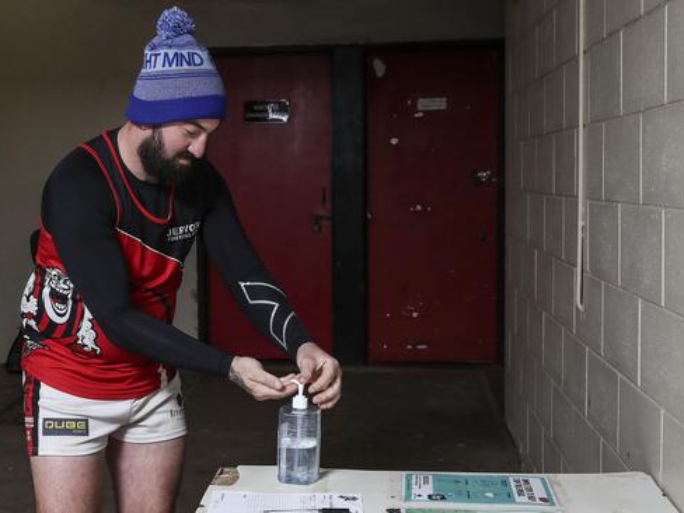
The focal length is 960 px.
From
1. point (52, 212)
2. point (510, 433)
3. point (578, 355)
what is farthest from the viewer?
point (510, 433)

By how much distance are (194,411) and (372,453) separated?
1165 millimetres

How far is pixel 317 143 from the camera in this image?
5951mm

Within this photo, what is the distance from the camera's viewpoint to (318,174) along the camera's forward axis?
19.6ft

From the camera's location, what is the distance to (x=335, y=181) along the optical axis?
5.94m

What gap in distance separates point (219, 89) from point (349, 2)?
391 cm

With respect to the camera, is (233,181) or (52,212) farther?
(233,181)

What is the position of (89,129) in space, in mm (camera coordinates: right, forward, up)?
(-1586, 5983, 795)

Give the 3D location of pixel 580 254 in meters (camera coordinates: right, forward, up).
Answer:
(0.69, 2.77, 0.01)

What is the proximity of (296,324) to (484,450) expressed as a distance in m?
2.40

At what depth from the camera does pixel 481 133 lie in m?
5.87

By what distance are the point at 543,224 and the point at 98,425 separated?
1.89 m

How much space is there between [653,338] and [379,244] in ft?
13.0

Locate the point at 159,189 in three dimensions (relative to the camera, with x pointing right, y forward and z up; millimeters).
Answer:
(-407, 2128, 148)

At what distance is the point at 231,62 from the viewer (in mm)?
5923

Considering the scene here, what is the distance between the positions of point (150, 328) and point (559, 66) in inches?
70.6

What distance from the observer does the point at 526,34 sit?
3888mm

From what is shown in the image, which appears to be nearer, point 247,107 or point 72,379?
point 72,379

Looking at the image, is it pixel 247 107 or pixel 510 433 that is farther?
pixel 247 107

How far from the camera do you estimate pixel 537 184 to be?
3594 mm

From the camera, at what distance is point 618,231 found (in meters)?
2.36

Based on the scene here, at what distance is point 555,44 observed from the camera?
3.22 meters

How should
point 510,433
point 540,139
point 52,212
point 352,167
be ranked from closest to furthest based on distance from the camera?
point 52,212, point 540,139, point 510,433, point 352,167
